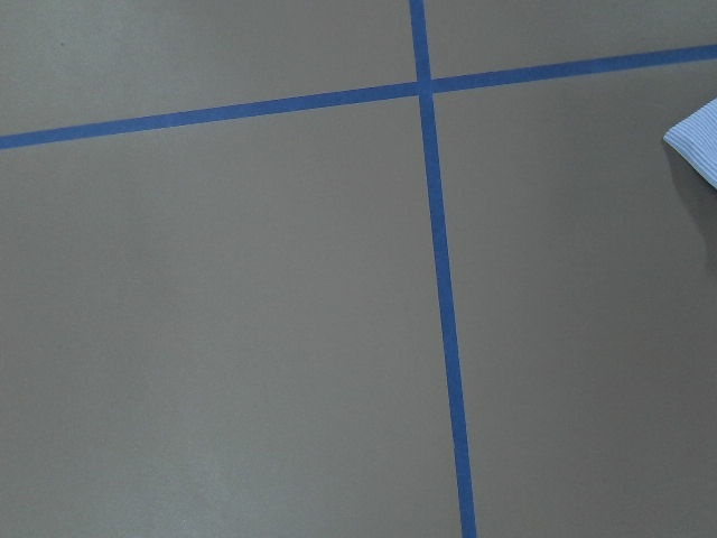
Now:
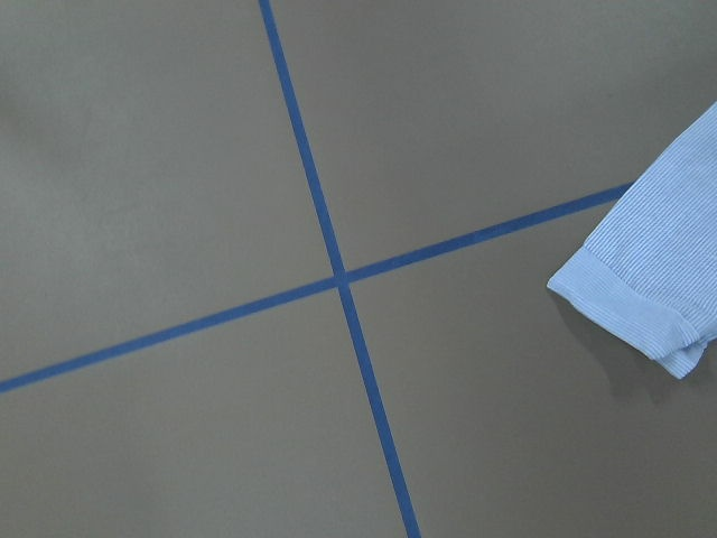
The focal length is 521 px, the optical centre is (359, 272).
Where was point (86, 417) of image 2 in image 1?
[98, 197]
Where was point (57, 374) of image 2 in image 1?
[68, 142]
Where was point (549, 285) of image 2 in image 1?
[667, 136]
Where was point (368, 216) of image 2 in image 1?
[470, 17]
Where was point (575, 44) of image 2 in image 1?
out of view
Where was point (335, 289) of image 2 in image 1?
[415, 98]
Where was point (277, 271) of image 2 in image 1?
[349, 64]
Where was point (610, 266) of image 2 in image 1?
out of view
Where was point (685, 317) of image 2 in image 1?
out of view
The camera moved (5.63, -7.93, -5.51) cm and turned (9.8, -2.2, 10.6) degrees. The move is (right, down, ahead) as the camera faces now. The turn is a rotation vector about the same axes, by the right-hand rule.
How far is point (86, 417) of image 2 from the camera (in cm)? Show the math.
Match in image 1: (98, 197)
Lens distortion: small
Corrected for the turn = (98, 197) rotated by (-9.8, 2.2, -10.6) degrees = (122, 333)
Parallax in y = 333 − 417 = -84 px
Pixels from centre = 333 − 272 = 61 px
Depth = (focal length × move down − pixels from centre × move ahead) / parallax = (521 × (-7.93) − 61 × (-5.51)) / (-84) = (-4131.53 − (-336.11)) / (-84) = -3795.42 / (-84) = 45.2 cm
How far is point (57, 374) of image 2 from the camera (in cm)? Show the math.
Match in image 1: (68, 142)
Lens distortion: small
Corrected for the turn = (68, 142) rotated by (-9.8, 2.2, -10.6) degrees = (89, 286)
Parallax in y = 286 − 374 = -88 px
Pixels from centre = 286 − 272 = 14 px
Depth = (focal length × move down − pixels from centre × move ahead) / parallax = (521 × (-7.93) − 14 × (-5.51)) / (-88) = (-4131.53 − (-77.14)) / (-88) = -4054.39 / (-88) = 46.1 cm
